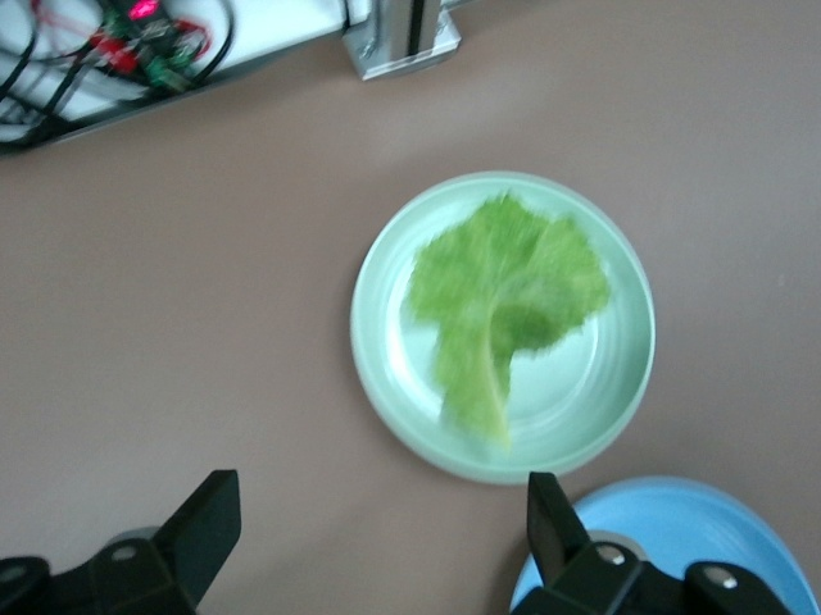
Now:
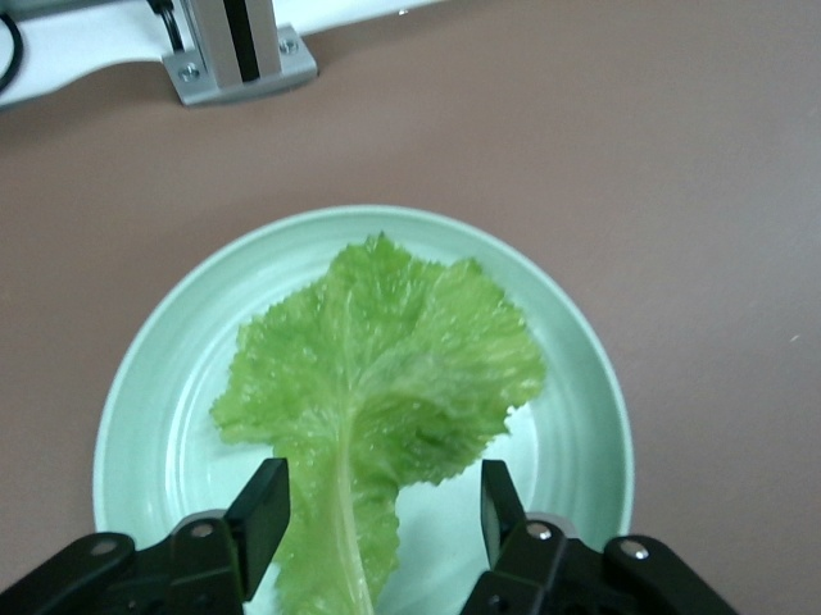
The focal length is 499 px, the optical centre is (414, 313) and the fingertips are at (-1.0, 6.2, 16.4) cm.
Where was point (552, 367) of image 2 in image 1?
[611, 292]
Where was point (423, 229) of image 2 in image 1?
[536, 190]
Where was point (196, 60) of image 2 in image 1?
[372, 38]
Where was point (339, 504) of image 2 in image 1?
[483, 364]
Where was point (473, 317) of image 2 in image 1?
[566, 259]
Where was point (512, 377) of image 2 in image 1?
[587, 300]
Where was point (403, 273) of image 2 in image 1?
[522, 223]
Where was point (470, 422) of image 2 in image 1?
[561, 326]
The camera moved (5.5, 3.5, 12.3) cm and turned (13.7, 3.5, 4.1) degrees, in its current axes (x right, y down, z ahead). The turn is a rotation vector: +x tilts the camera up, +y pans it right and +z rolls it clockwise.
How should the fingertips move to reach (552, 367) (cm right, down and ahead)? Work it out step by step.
Same point in image 1: (611, 292)
Lens distortion: small
Corrected for the turn = (611, 292) rotated by (-13.7, -3.5, -4.1) degrees = (581, 399)
Disparity in y = 399 − 367 = 32 px
Pixels from centre = 399 − 313 = 86 px
Depth = (focal length × move down − pixels from centre × move ahead) / disparity = (499 × 3.5 − 86 × 12.3) / 32 = (1746.5 − 1057.8) / 32 = 688.7 / 32 = 21.5 cm
Right of the camera = (x − centre x) × depth / focal length = (552 − 414) × 21.5 / 499 = 5.9 cm
Down from the camera = (y − centre y) × depth / focal length = (367 − 313) × 21.5 / 499 = 2.3 cm
From the fingertips = (right, down, depth) − fingertips = (5.9, 2.3, 21.5) − (-1.0, 6.2, 16.4) = (6.9, -3.9, 5.1) cm
Would closing now pinch that exact spot? no
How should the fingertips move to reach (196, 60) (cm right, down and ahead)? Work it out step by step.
Same point in image 1: (372, 38)
Lens distortion: small
Corrected for the turn = (372, 38) rotated by (-13.7, -3.5, -4.1) degrees = (332, 181)
Disparity in x = 332 − 196 = 136 px
Pixels from centre = 332 − 414 = -82 px
Depth = (focal length × move right − pixels from centre × move ahead) / disparity = (499 × 5.5 − (-82) × 12.3) / 136 = (2744.5 − (-1008.6)) / 136 = 3753.1 / 136 = 27.6 cm
Right of the camera ≈ -12.2 cm
Down from the camera ≈ -14.1 cm
From the fingertips = (right, down, depth) − fingertips = (-12.2, -14.1, 27.6) − (-1.0, 6.2, 16.4) = (-11.2, -20.3, 11.2) cm
Would closing now pinch that exact spot? no
